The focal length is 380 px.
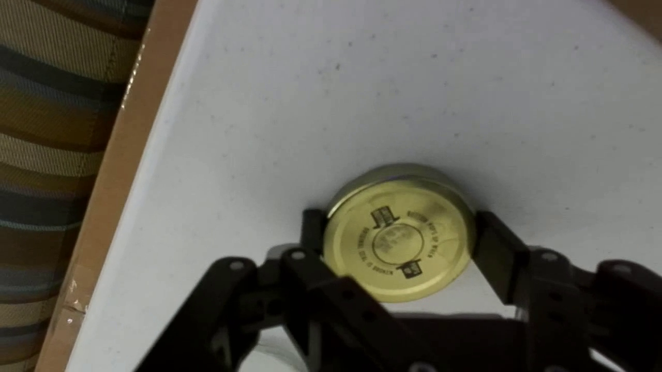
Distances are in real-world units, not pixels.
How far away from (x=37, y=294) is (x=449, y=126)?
300 millimetres

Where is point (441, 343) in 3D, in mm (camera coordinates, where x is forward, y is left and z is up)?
(86, -25, -35)

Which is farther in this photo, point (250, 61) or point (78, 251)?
point (78, 251)

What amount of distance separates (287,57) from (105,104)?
13.2 cm

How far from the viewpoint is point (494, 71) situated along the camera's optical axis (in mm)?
140

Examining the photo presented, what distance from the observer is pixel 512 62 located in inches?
5.46

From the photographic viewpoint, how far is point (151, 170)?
0.521 ft

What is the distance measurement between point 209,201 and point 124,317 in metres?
0.09

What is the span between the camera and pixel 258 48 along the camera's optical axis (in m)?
0.14

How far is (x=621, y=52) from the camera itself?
0.450 ft

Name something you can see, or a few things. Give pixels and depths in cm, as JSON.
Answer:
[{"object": "lid", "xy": [400, 245], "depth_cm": 15.8}]

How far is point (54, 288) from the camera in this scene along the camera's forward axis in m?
0.27

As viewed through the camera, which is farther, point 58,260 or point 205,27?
point 58,260

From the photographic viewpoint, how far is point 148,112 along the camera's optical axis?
18.1 centimetres

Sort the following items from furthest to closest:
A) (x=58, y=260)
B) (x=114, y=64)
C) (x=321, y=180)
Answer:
(x=58, y=260)
(x=114, y=64)
(x=321, y=180)

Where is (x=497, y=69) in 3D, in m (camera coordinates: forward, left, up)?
(0.140, -0.061, 0.044)

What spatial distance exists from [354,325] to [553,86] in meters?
0.12

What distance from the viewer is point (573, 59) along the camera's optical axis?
138 mm
